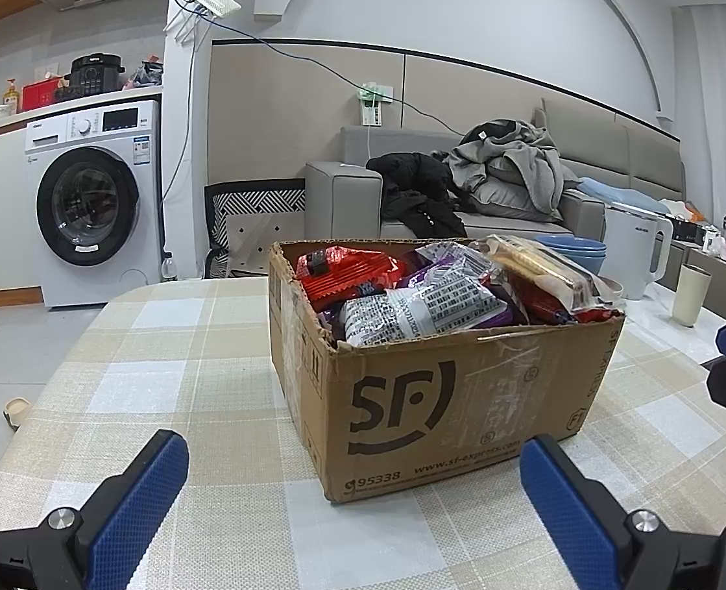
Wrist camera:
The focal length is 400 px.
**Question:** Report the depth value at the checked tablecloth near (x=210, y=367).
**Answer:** It's 39.9 centimeters away.

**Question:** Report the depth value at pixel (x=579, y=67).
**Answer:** It's 260.7 centimeters away.

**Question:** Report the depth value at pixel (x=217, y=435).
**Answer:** It's 30.4 centimeters away.

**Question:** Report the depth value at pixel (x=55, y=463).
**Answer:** It's 23.2 centimeters away.

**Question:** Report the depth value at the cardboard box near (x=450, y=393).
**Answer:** It's 22.3 centimeters away.

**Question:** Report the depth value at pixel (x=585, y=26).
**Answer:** It's 247.5 centimeters away.

